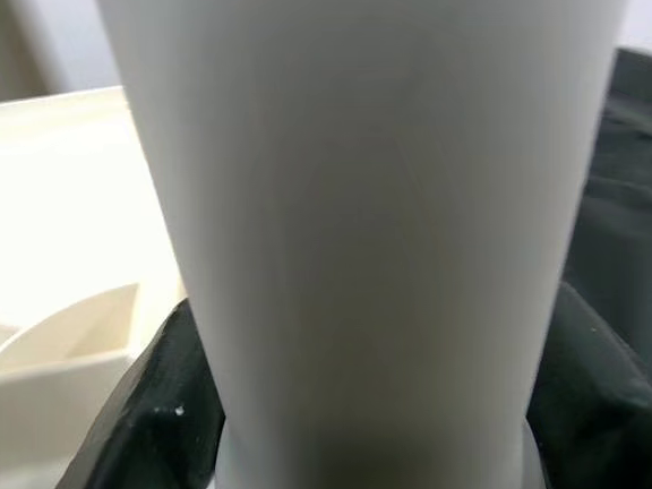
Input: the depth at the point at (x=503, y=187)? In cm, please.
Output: 5
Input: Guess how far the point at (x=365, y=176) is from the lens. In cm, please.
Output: 5
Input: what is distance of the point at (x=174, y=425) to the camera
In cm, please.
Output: 6
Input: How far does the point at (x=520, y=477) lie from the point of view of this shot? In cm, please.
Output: 7
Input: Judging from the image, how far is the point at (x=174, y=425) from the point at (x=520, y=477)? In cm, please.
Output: 5
